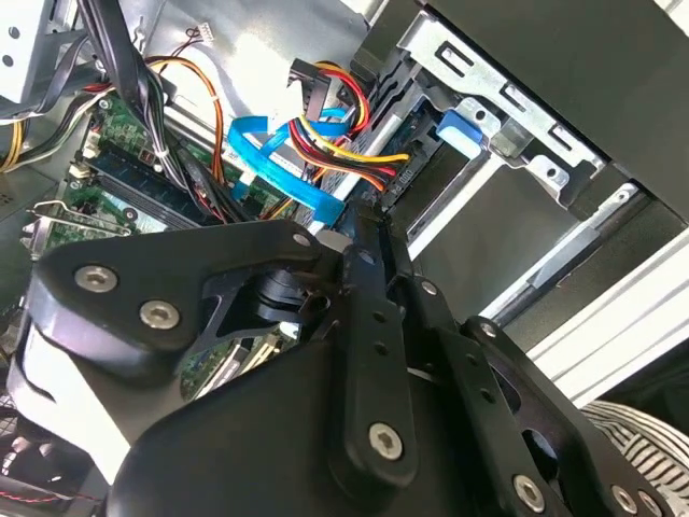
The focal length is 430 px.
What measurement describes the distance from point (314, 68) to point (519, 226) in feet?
0.418

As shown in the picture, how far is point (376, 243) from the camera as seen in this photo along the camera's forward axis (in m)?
0.131

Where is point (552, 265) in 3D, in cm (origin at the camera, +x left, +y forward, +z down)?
(-8.3, 16.7, 0.3)

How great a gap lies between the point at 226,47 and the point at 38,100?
119 millimetres

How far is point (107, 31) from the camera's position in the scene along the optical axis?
16.8 cm

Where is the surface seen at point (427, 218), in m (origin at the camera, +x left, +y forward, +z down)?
(-0.036, 0.178, -0.016)

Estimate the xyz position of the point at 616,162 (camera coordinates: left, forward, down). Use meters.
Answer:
(-0.090, 0.139, -0.031)

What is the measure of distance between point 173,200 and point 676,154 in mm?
284

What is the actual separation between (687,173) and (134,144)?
0.317 metres

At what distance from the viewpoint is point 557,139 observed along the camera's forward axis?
14.1cm

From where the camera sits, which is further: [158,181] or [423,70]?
[158,181]

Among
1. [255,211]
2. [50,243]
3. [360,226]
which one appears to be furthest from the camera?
[50,243]

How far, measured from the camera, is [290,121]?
162mm

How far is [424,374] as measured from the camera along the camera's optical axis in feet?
0.308

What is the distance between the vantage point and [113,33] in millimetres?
169

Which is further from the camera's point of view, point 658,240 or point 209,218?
point 209,218

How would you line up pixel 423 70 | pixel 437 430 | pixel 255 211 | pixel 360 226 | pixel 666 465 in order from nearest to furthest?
1. pixel 437 430
2. pixel 360 226
3. pixel 423 70
4. pixel 255 211
5. pixel 666 465

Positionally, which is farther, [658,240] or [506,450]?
[658,240]

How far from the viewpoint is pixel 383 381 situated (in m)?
0.074

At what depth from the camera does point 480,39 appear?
0.122 metres

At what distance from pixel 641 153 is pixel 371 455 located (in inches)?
5.32

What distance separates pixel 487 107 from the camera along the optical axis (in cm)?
14.7

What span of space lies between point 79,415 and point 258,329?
1.98 inches
